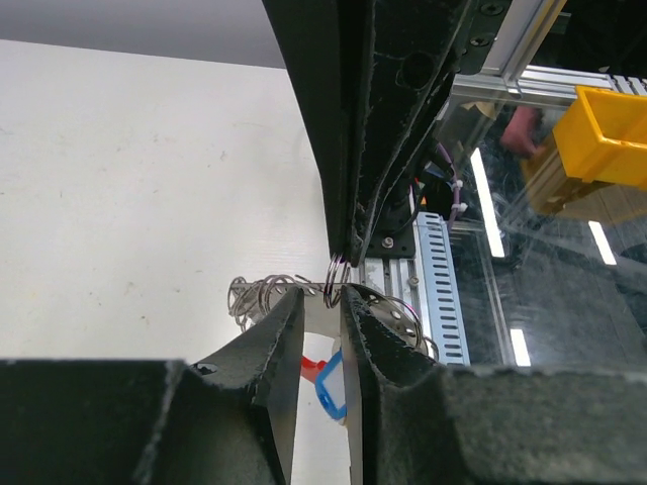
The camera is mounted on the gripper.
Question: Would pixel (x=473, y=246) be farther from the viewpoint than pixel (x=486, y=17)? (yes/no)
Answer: Yes

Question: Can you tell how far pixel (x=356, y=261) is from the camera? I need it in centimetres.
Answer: 14.8 cm

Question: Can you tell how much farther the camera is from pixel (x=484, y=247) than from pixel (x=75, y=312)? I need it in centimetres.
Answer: 10.3 cm

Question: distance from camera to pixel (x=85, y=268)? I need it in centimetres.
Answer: 42.2 cm

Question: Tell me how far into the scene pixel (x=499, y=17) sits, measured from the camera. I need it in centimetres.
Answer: 11.2 cm

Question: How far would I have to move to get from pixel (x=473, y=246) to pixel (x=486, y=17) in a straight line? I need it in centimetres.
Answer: 41.6 cm

